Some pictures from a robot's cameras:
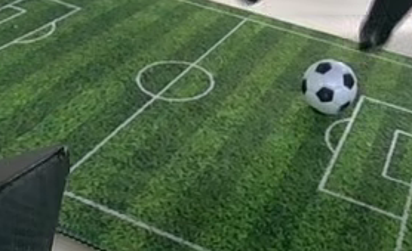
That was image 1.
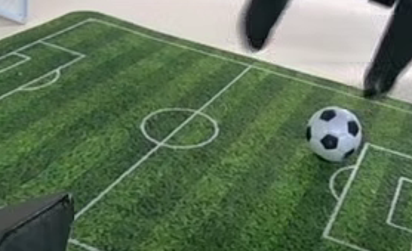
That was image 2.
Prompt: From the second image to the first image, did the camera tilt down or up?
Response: down

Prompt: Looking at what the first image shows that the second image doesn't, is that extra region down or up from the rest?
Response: down

